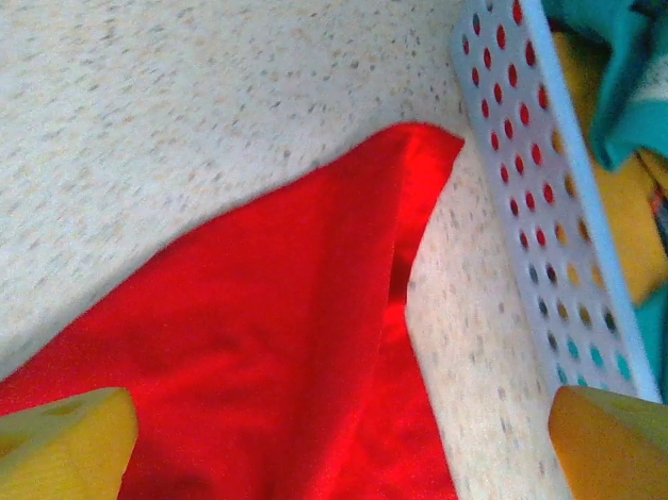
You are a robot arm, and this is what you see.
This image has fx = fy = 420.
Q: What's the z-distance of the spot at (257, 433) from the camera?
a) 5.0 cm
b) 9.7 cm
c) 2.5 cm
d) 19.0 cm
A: d)
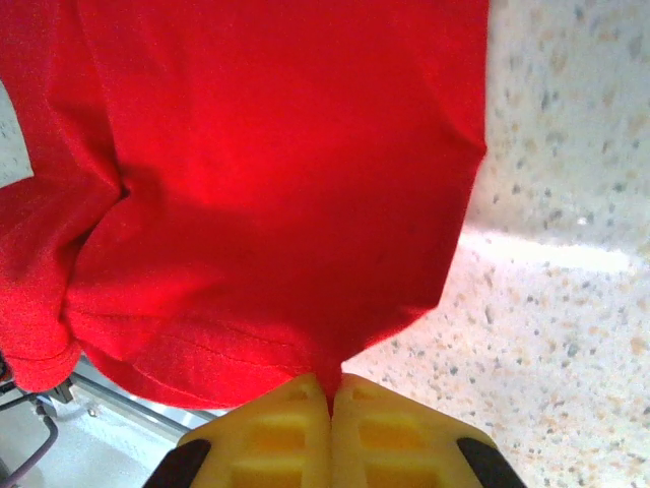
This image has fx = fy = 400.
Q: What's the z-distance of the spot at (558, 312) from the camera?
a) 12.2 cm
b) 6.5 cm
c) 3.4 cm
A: a)
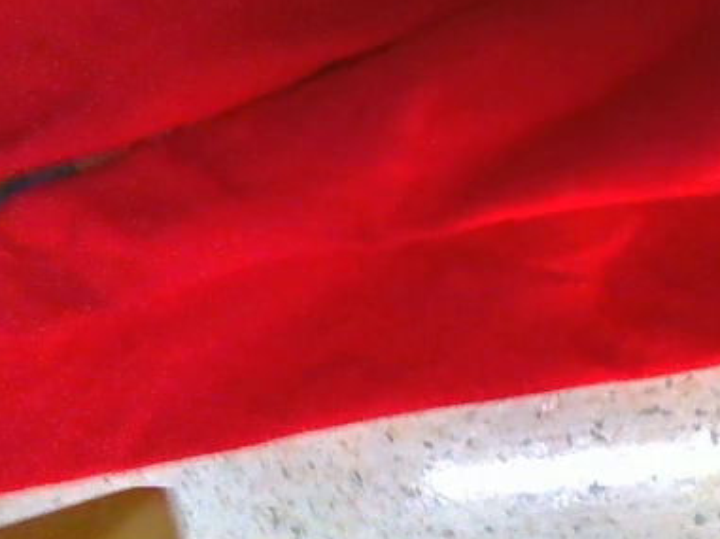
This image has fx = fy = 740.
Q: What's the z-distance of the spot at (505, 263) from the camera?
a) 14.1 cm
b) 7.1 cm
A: a)
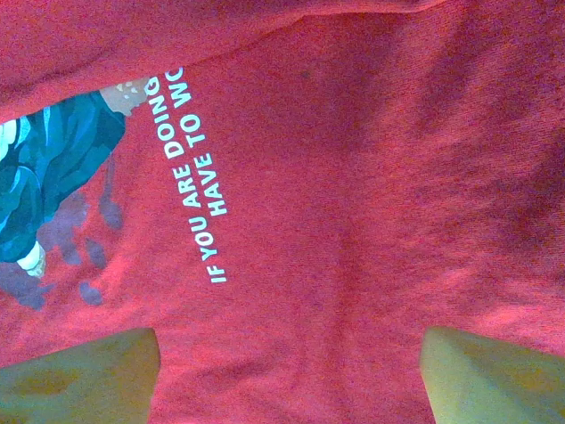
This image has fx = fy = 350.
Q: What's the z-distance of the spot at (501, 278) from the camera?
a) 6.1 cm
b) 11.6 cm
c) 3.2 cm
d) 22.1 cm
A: b)
